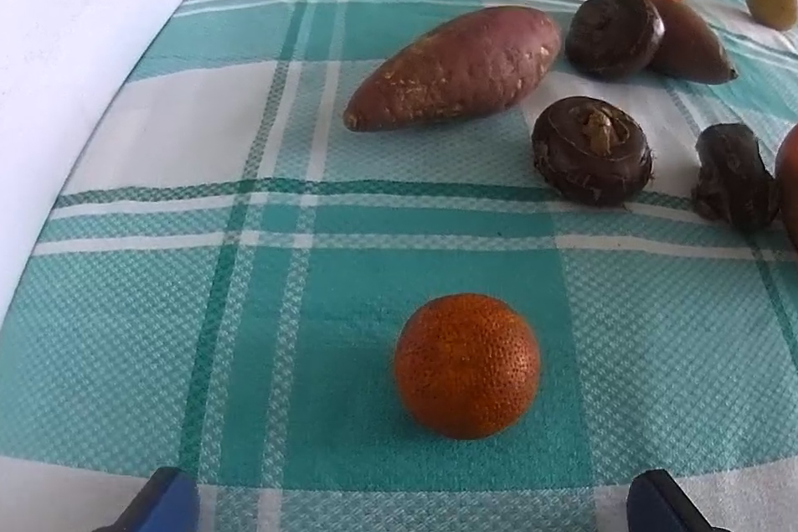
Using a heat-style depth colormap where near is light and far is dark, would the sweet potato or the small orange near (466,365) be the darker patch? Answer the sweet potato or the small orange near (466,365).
The sweet potato.
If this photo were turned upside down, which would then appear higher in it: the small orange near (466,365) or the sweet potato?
The small orange.
